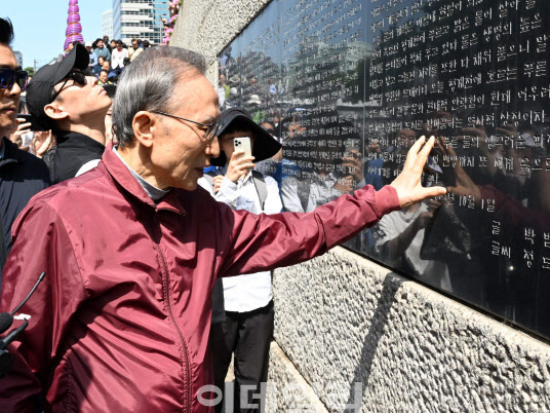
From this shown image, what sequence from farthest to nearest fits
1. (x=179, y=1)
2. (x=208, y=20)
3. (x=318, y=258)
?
(x=179, y=1) > (x=208, y=20) > (x=318, y=258)

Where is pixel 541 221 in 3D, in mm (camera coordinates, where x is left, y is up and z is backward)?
(-685, -38, -1592)

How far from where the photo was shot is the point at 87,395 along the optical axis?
1.66m

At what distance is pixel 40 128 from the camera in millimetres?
3045

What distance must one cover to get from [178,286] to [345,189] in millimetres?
1456

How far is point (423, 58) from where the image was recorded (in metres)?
2.20

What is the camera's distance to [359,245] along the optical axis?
9.63 feet

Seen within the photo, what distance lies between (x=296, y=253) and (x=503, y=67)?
0.90 meters

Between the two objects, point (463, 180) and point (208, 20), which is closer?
point (463, 180)

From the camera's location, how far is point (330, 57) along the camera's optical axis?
3.22m

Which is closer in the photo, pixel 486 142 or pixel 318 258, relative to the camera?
pixel 486 142

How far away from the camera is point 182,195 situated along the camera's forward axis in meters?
1.98

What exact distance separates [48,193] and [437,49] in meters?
1.34

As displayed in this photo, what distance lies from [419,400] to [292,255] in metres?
0.72

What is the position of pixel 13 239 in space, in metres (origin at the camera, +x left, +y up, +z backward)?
(0.75, -0.10, -1.79)

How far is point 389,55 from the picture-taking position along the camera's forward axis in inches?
98.9

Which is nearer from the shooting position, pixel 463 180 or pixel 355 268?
pixel 463 180

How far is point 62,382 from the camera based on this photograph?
168 centimetres

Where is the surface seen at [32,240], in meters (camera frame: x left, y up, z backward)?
(0.64, -0.09, -1.63)

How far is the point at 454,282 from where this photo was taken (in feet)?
6.67

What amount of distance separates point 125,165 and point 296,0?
2.48m

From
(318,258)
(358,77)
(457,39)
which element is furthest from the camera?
(318,258)

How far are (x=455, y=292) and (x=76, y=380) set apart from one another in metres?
1.19
